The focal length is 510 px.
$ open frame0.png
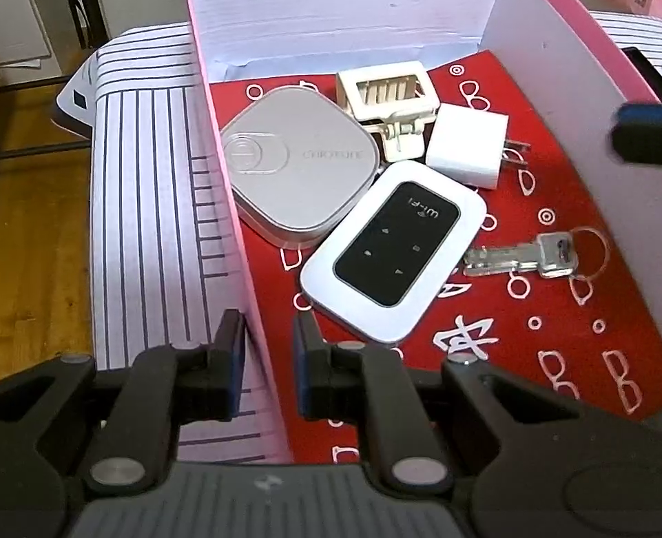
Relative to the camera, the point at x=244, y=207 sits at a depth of 24.4 cm.
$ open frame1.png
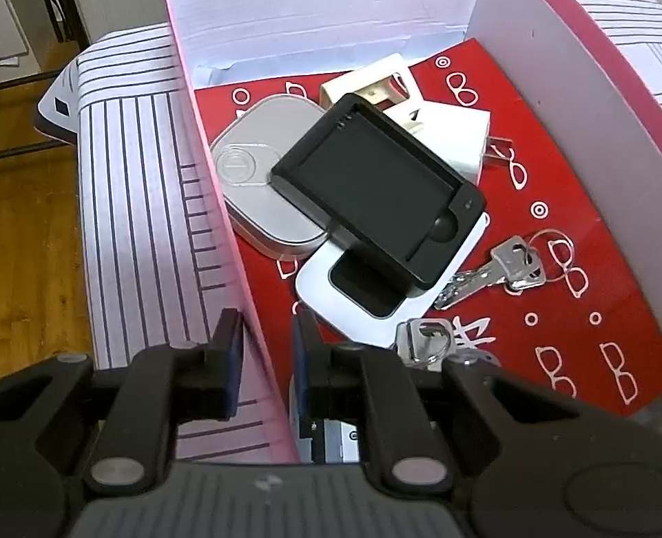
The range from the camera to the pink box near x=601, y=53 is 22.7 cm.
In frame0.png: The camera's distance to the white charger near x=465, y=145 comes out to 27.0 cm.
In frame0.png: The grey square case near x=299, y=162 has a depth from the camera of 24.9 cm.
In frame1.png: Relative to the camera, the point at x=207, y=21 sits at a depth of 25.2 cm.
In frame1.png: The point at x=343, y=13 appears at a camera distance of 27.9 cm.
